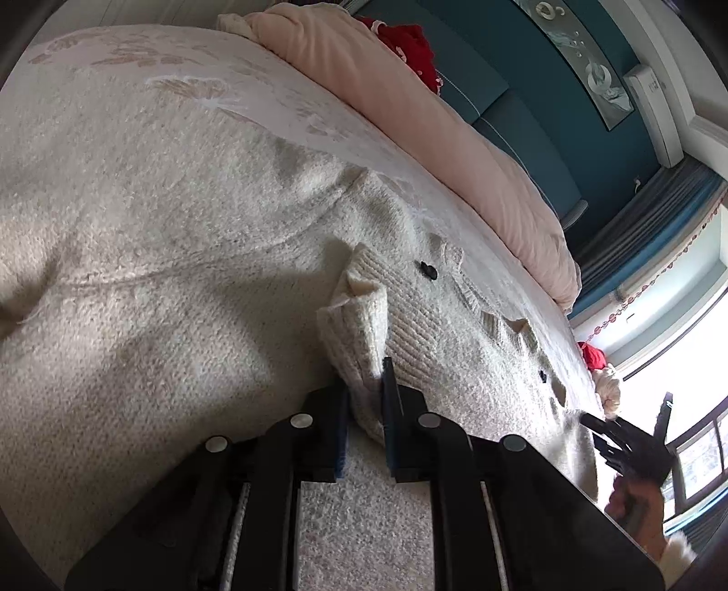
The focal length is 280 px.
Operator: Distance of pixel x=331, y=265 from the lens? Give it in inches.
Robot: Around 5.5 in.
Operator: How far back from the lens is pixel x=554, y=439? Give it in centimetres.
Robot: Maybe 21.0 cm.
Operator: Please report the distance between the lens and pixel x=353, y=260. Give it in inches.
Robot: It's 5.9 in away.
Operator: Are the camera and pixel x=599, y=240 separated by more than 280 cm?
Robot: No
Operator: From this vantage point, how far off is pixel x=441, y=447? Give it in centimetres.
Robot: That's 6.4 cm.
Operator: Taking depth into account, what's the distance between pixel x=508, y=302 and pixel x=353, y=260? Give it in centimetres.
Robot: They're about 32.4 cm apart.
